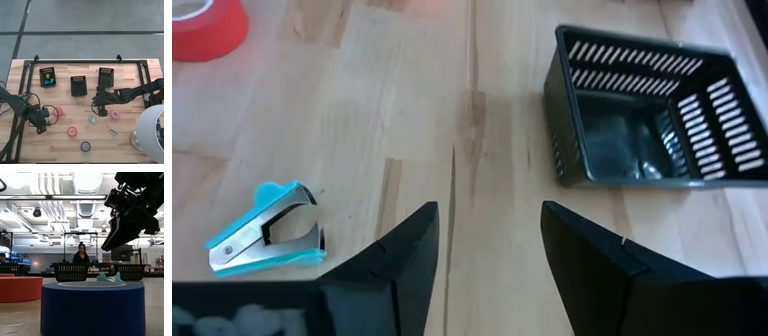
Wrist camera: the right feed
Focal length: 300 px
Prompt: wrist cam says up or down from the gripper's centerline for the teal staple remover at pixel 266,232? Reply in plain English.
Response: That's a move down.

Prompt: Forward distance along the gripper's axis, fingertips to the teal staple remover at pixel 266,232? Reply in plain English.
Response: The teal staple remover at pixel 266,232: 39 mm.

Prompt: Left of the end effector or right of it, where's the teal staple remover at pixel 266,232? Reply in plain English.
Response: Left for the teal staple remover at pixel 266,232.

